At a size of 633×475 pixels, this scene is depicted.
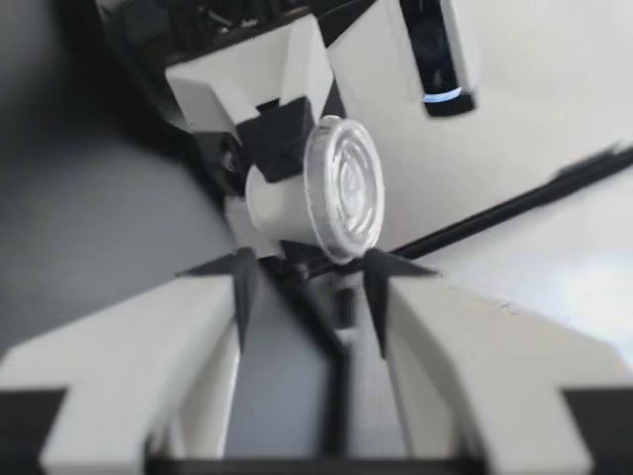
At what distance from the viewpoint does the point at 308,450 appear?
0.593 metres

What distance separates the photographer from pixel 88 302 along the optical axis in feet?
1.269

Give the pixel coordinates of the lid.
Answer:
(346, 189)

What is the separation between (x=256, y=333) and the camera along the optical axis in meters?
0.602
